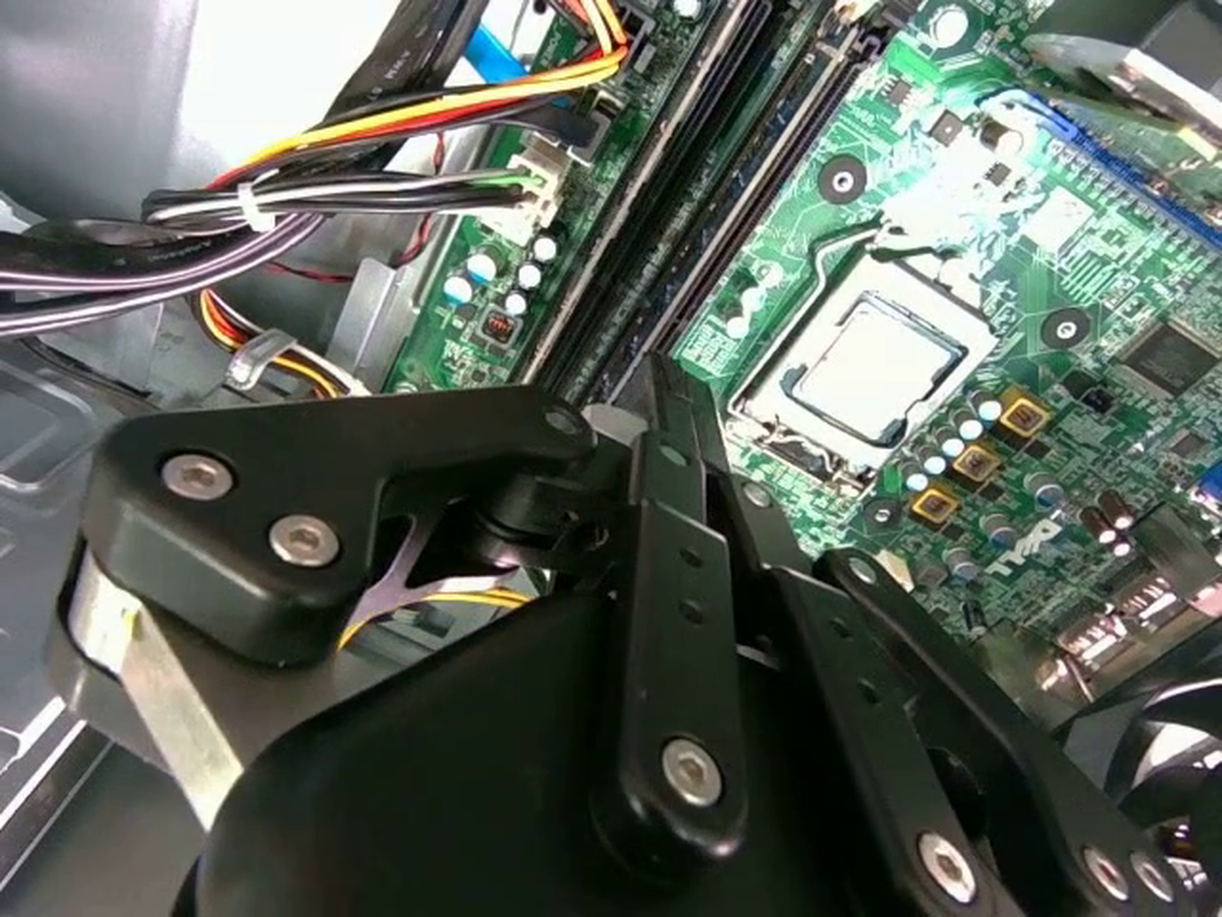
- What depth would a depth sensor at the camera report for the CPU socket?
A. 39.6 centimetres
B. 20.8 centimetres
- B
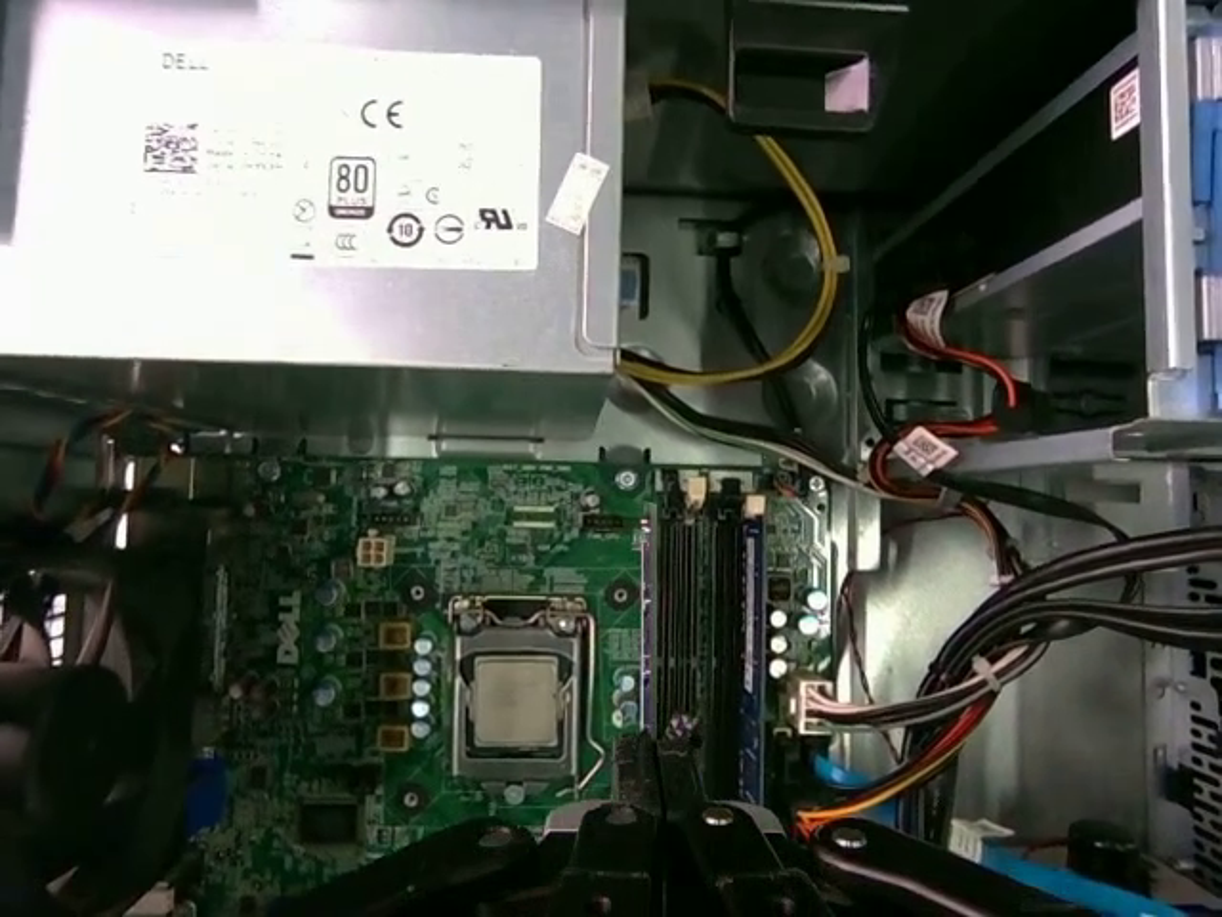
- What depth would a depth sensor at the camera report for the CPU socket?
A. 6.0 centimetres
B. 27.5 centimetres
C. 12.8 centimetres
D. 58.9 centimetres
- B
